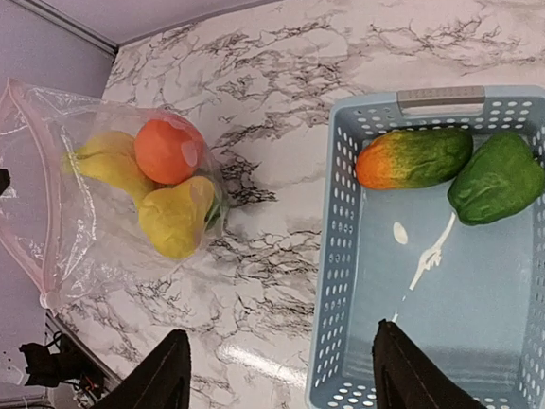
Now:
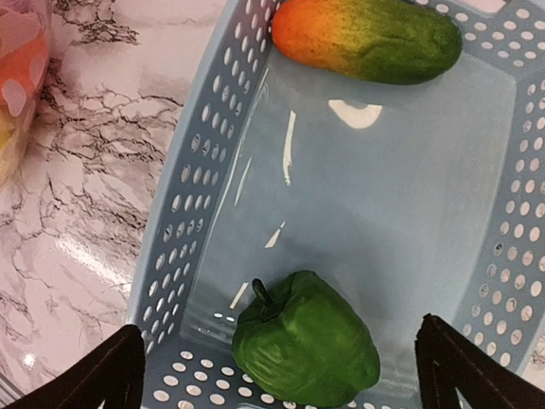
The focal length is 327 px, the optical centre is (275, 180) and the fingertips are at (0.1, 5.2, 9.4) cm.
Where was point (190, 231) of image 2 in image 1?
[339, 306]
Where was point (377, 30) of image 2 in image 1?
[412, 162]
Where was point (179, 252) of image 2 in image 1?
[334, 318]
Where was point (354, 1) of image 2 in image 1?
[395, 147]
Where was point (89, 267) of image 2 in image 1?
[276, 345]
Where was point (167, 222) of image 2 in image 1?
[324, 301]
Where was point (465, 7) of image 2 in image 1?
[463, 114]
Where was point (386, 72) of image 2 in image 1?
[428, 181]
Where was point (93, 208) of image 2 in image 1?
[273, 308]
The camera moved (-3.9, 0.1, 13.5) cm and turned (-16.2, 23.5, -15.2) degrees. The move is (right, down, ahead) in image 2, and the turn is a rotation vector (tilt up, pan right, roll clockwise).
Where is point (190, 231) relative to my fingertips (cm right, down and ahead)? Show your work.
In image 1: (339, 306)
Lens distortion: too large to triangulate
Depth ≈ 18.0 cm
Right of the camera ≈ -4.8 cm
Down from the camera ≈ 2.9 cm
Offset = (right, down, depth) − fingertips = (-4.8, 2.9, 18.0) − (0.1, 5.2, 9.4) = (-4.9, -2.3, 8.6) cm
Between the fingers? no
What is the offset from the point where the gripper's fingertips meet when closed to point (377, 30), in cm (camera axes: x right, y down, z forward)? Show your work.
In image 1: (412, 162)
Lens distortion: significant, but it mostly cancels in the depth
Corrected for the turn = (412, 162) rotated by (16.2, -23.5, 15.2) degrees = (286, 89)
Disparity in x = 286 − 377 = -91 px
Pixels from centre = 286 − 275 = 11 px
Depth = (focal length × move right − pixels from centre × move ahead) / disparity = (327 × (-3.9) − 11 × 13.5) / (-91) = (-1275.3 − 148.5) / (-91) = -1423.8 / (-91) = 15.6 cm
Right of the camera ≈ 5.5 cm
Down from the camera ≈ -7.9 cm
Offset = (right, down, depth) − fingertips = (5.5, -7.9, 15.6) − (0.1, 5.2, 9.4) = (5.4, -13.1, 6.2) cm
Between the fingers? no
